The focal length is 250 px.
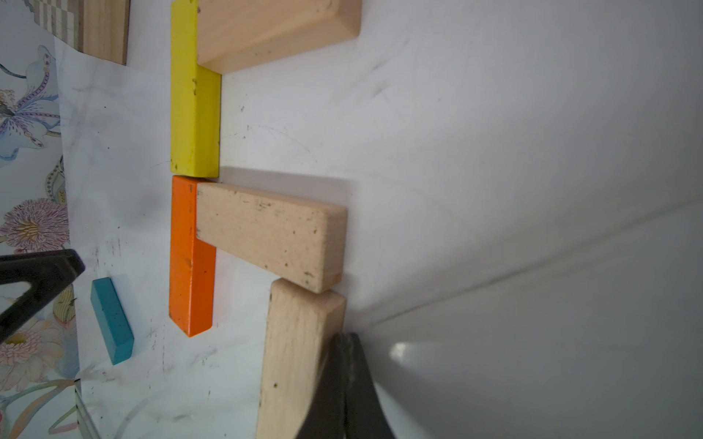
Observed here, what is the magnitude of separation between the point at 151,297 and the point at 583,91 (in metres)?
0.288

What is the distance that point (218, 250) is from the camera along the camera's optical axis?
0.145 metres

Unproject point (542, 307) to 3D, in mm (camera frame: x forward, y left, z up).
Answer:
(63, -52, -23)

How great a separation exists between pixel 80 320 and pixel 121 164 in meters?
0.339

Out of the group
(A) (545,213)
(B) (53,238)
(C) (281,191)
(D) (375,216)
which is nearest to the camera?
(A) (545,213)

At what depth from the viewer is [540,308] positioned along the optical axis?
0.064m

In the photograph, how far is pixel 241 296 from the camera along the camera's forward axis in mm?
136

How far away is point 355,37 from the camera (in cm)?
8.7

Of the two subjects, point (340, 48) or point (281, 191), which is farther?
point (281, 191)

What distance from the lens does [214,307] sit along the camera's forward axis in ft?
0.500

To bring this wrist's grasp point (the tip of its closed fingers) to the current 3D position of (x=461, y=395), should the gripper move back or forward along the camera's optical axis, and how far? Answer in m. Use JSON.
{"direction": "back", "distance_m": 0.019}

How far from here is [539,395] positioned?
6.5cm

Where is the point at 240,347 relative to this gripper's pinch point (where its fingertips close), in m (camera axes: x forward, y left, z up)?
(0.044, 0.059, -0.022)

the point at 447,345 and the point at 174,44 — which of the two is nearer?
the point at 447,345

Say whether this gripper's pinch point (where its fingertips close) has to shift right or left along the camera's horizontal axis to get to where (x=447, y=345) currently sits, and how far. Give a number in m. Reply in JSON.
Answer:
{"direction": "right", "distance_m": 0.032}

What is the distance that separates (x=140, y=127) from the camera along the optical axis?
0.206m

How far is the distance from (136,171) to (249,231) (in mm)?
188

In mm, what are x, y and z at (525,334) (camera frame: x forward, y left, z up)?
(66, -49, -31)

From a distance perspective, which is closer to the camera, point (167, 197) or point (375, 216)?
point (375, 216)

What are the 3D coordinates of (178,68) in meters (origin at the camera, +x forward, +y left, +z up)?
(0.130, 0.088, 0.070)

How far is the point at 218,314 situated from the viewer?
15.0 centimetres

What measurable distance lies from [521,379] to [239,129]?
0.476ft

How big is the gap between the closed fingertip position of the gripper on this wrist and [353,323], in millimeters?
10

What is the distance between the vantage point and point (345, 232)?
3.69 inches

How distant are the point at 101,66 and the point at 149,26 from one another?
0.128 m

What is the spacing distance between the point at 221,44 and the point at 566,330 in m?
0.154

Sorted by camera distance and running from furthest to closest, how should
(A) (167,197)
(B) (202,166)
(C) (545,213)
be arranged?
(A) (167,197) → (B) (202,166) → (C) (545,213)
